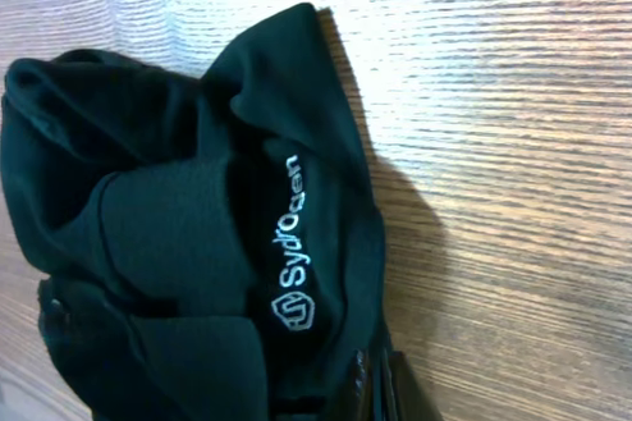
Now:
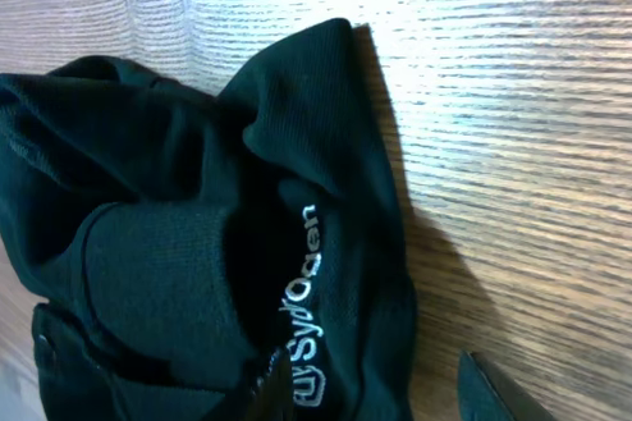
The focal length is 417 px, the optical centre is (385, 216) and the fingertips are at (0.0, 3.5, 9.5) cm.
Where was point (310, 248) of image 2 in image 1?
[294, 191]
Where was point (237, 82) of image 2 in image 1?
[221, 61]
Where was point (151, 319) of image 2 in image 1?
[165, 259]
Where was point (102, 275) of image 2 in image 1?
[119, 228]
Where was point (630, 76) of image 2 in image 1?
[528, 34]
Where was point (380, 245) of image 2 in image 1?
[352, 186]
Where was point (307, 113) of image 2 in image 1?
[284, 82]
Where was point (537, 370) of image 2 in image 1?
[486, 277]
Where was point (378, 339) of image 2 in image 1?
[355, 259]
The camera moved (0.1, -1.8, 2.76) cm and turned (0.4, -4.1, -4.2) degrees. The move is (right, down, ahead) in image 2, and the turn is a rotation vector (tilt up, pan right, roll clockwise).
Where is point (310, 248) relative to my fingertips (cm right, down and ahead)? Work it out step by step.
Same point in image 1: (294, 191)
Lens distortion: small
Corrected for the turn = (294, 191) rotated by (-0.4, 4.1, 4.2) degrees = (327, 189)
Shift in y = 189 - 248 = -59 px
Pixels from centre = 189 - 216 = -27 px
Depth = (focal length * move down - pixels from centre * move ahead) / shift = (417 * (-1.8) - (-27) * 2.76) / (-59) = (-750.6 - (-74.52)) / (-59) = -676.08 / (-59) = 11.5 cm
Right of the camera = (x - centre x) * depth / focal length = (310 - 385) * 11.5 / 417 = -2.1 cm
Down from the camera = (y - centre y) * depth / focal length = (248 - 216) * 11.5 / 417 = 0.9 cm
From the fingertips = (right, down, depth) - fingertips = (-2.1, 0.9, 11.5) - (0.0, 3.5, 9.5) = (-2.1, -2.6, 2.0) cm
Between the fingers? no
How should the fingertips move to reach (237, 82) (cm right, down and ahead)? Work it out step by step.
Same point in image 1: (221, 61)
Lens distortion: small
Corrected for the turn = (221, 61) rotated by (-0.4, 4.1, 4.2) degrees = (266, 58)
Shift in x = 266 - 237 = 29 px
Pixels from centre = 266 - 385 = -119 px
Depth = (focal length * move right - pixels from centre * move ahead) / shift = (417 * 0.1 - (-119) * 2.76) / 29 = (41.7 - (-328.44)) / 29 = 370.14 / 29 = 12.8 cm
Right of the camera = (x - centre x) * depth / focal length = (237 - 385) * 12.8 / 417 = -4.5 cm
Down from the camera = (y - centre y) * depth / focal length = (82 - 216) * 12.8 / 417 = -4.1 cm
From the fingertips = (right, down, depth) - fingertips = (-4.5, -4.1, 12.8) - (0.0, 3.5, 9.5) = (-4.5, -7.6, 3.3) cm
Between the fingers? no
